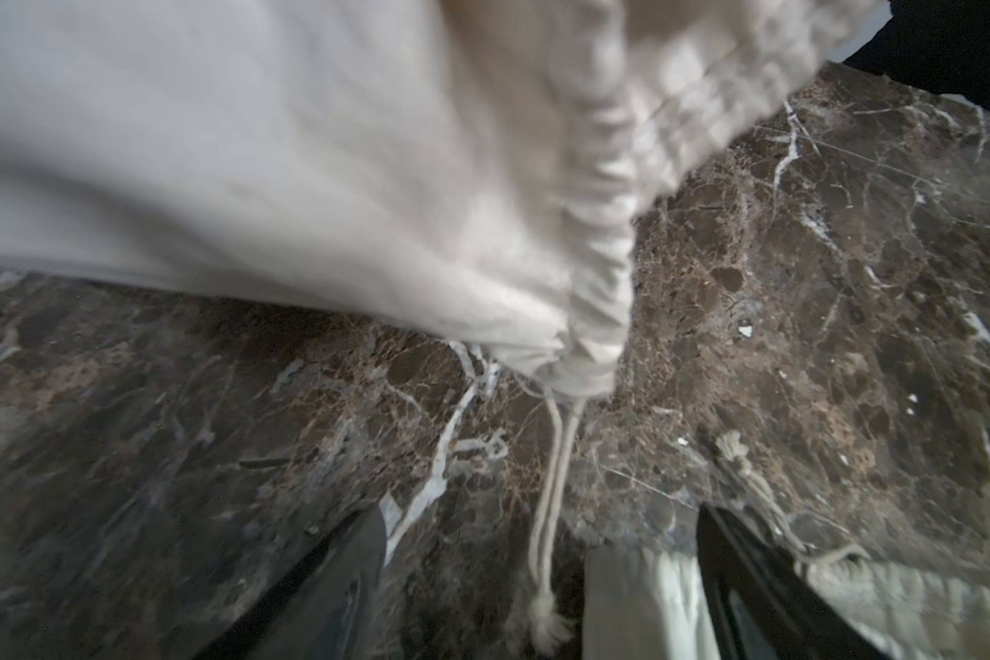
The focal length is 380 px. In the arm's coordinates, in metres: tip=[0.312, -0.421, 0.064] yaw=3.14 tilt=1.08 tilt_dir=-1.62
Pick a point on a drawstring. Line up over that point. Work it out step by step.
Drawstring: at (549, 627)
Going straight down, the gripper lands at: (527, 544)
Error right in the image ≈ 0.007 m
Error up in the image ≈ -0.021 m
Image right, in the arm's axes = (cos(yaw), sin(yaw)) = (cos(3.14), sin(3.14)) = (-1.000, 0.002)
Image up, in the arm's axes = (-sin(yaw), cos(yaw)) = (-0.002, -1.000)
Move = error right * image right + error up * image up = 0.007 * (-1.000, 0.002) + (-0.021) * (-0.002, -1.000) = (-0.007, 0.021) m
Goal = tip + move = (0.312, -0.421) + (-0.007, 0.021) = (0.305, -0.400) m
Length of the move = sqrt((-0.007)^2 + 0.021^2) = 0.022 m
Lined up before the move (within 0.02 m)? 0.022 >= 0.02, so no
